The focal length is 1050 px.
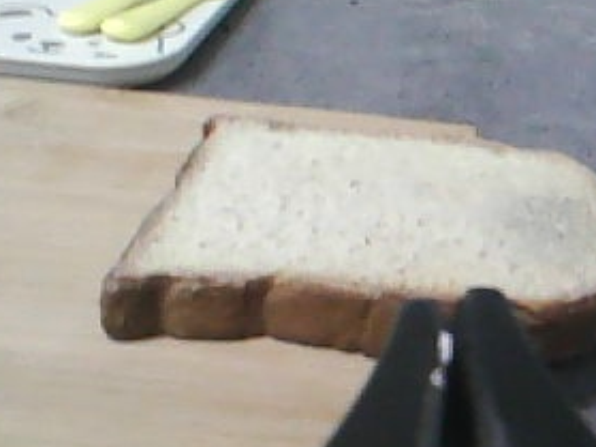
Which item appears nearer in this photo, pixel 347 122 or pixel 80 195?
pixel 80 195

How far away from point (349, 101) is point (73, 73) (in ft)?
0.401

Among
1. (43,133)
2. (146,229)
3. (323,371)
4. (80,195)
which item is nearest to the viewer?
(323,371)

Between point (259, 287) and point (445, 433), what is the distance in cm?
19.5

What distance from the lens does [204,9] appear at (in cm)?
59.2

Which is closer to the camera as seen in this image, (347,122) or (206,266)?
(206,266)

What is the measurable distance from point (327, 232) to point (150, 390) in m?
0.068

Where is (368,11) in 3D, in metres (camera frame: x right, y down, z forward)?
(0.041, -0.125, 0.617)

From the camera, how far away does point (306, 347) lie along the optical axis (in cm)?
28.5

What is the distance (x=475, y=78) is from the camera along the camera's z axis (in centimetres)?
52.2

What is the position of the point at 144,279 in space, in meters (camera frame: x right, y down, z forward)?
(-0.038, 0.013, 0.280)

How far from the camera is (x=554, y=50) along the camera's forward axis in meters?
0.565

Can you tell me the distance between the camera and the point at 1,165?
37.5cm

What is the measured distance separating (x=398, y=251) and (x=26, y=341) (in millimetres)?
98

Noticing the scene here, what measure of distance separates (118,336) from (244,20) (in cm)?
33.9

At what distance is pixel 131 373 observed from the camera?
27.4 centimetres

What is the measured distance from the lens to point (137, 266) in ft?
0.934

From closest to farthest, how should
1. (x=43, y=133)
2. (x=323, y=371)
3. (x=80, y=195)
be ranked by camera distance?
(x=323, y=371)
(x=80, y=195)
(x=43, y=133)

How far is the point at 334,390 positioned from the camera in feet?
0.883

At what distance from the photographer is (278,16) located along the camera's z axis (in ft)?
1.967

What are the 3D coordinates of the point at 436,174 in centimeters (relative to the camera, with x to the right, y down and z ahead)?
(4.5, -1.6, 34.3)

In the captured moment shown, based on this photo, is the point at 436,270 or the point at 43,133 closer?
the point at 436,270

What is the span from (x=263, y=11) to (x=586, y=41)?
0.188 m
